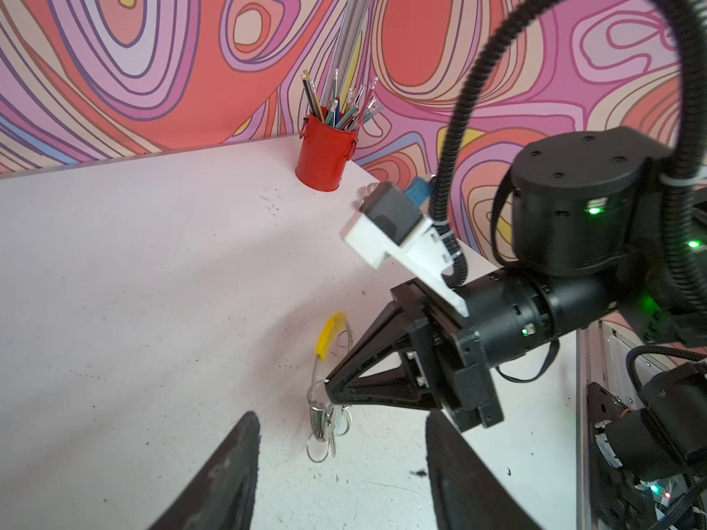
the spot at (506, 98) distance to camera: 22.7 in
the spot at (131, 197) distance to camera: 15.3 in
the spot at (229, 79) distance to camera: 20.9 in
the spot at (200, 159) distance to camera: 19.8 in
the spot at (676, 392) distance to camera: 12.7 in
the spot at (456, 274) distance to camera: 8.1 in
